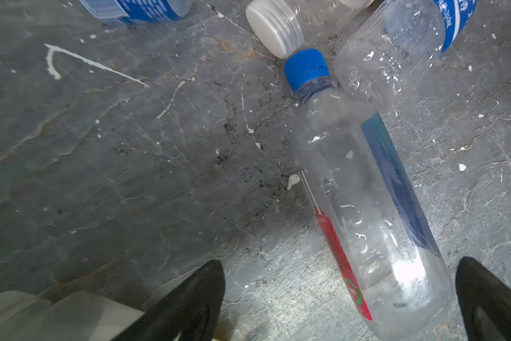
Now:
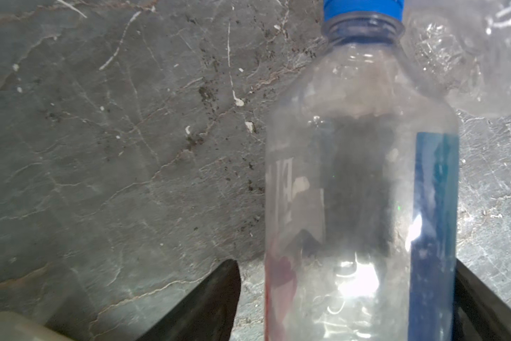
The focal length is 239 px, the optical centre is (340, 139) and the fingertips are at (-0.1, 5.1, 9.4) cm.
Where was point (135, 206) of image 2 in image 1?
[181, 207]
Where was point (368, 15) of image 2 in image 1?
[314, 80]
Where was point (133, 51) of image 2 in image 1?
[180, 105]
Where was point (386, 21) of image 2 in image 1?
[324, 78]
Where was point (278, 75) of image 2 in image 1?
[274, 112]
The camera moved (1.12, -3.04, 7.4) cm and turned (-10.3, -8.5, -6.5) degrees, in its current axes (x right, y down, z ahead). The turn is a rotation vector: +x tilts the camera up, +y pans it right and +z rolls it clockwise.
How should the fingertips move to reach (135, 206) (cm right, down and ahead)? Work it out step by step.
In image 1: (181, 207)
Lens distortion: small
Corrected for the turn = (181, 207) rotated by (10.3, 8.5, 6.5) degrees = (228, 144)
Parallax in x = 228 − 135 = 93 px
Pixels from centre = 228 − 340 = -112 px
Depth = (focal length × move right − pixels from centre × move ahead) ÷ parallax = (239 × 1.12 − (-112) × 7.4) ÷ 93 = (267.68 − (-828.8)) ÷ 93 = 1096.48 ÷ 93 = 11.8 cm
Right of the camera ≈ -10.2 cm
Down from the camera ≈ 3.1 cm
From the fingertips = (right, down, depth) − fingertips = (-10.2, 3.1, 11.8) − (-0.1, 5.1, 9.4) = (-10.1, -2.0, 2.4) cm
Between the fingers? no
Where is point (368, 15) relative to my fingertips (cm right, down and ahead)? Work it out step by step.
In image 1: (314, 80)
Lens distortion: small, but non-square pixels can throw off triangulation
Estimated depth ≈ 8.0 cm
Right of the camera ≈ 0.9 cm
Down from the camera ≈ -3.9 cm
From the fingertips = (right, down, depth) − fingertips = (0.9, -3.9, 8.0) − (-0.1, 5.1, 9.4) = (1.0, -9.0, -1.4) cm
Between the fingers? no
